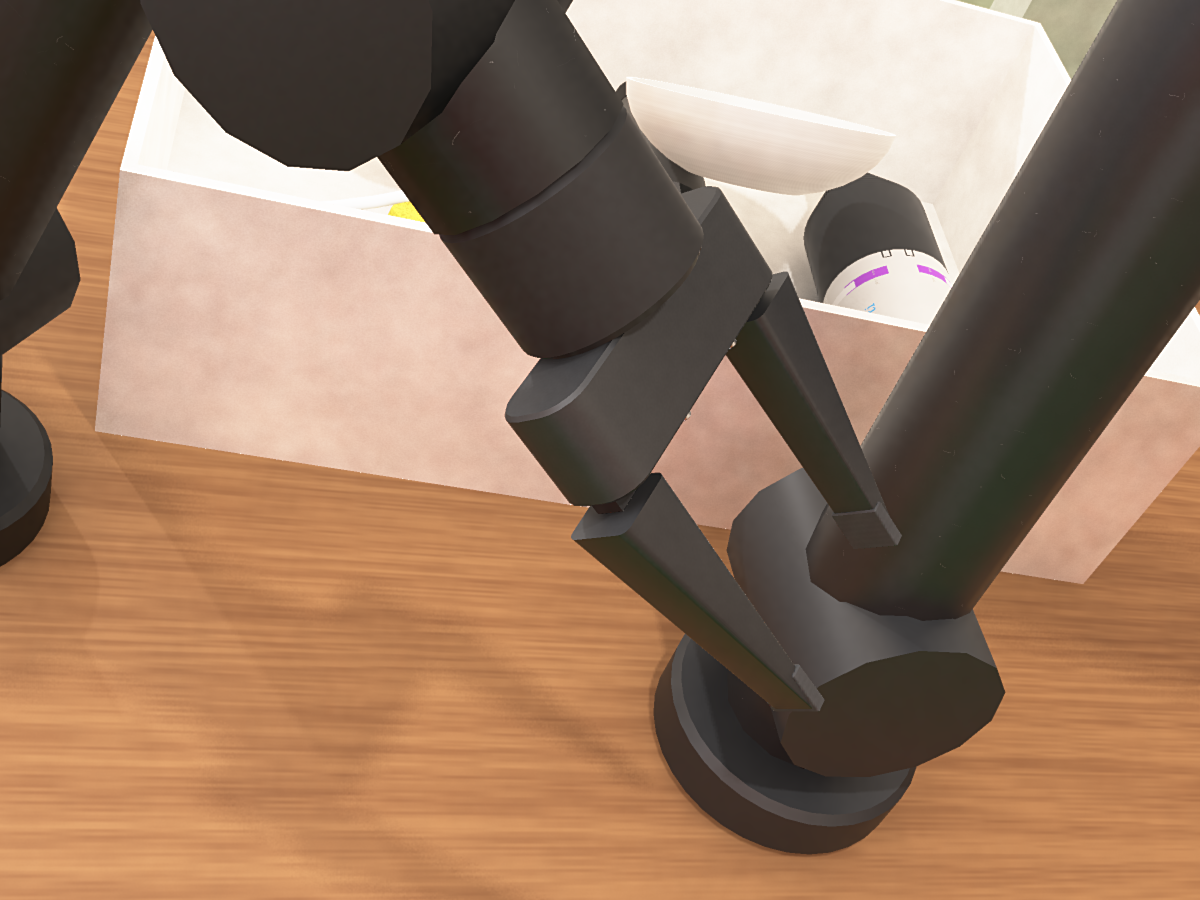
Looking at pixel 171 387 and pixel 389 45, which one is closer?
pixel 389 45

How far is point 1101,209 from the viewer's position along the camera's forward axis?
489 mm

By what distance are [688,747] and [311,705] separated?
7.15 inches

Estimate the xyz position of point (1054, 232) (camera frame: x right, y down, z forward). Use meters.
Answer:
(0.157, -0.075, 0.504)

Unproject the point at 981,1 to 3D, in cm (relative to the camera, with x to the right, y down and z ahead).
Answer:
(93.4, -109.8, 357.6)

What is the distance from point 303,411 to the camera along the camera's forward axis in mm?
767

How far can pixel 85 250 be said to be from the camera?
0.86 meters

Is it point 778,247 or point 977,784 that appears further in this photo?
point 778,247

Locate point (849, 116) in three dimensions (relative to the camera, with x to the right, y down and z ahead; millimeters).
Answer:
(192, -257, 1126)

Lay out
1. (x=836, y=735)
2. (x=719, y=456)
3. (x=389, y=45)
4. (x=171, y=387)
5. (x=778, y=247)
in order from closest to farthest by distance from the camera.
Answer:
(x=389, y=45)
(x=836, y=735)
(x=171, y=387)
(x=719, y=456)
(x=778, y=247)

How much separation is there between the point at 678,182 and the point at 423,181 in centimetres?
54.9

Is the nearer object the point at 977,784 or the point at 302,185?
the point at 977,784

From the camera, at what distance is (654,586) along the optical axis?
437 mm

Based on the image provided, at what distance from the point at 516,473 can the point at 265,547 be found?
14.6 centimetres

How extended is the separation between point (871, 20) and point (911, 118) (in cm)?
9.6

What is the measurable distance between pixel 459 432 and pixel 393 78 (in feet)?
1.45

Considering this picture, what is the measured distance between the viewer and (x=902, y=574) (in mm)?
612

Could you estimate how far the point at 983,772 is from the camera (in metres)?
0.79

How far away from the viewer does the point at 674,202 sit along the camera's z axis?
41.7cm

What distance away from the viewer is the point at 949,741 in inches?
26.69

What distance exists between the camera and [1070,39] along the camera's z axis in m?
1.98

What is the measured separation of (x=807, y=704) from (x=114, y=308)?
41.2 centimetres

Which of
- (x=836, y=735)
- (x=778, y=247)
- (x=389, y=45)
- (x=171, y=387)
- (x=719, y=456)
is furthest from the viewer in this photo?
(x=778, y=247)
